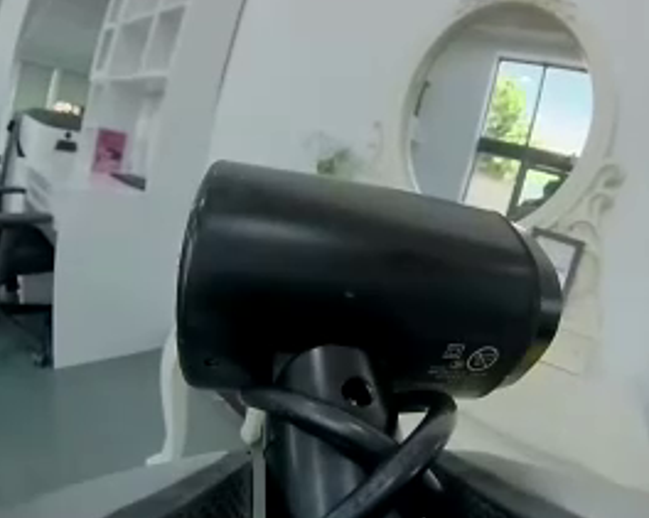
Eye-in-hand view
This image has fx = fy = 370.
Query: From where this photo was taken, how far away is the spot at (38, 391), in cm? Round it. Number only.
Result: 118
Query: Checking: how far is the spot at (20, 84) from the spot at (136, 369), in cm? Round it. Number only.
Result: 272
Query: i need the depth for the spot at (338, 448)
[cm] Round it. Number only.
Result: 9
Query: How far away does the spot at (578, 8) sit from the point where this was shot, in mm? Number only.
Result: 657
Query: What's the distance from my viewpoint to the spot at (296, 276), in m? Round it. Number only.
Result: 0.10
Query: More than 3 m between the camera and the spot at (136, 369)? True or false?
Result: False.
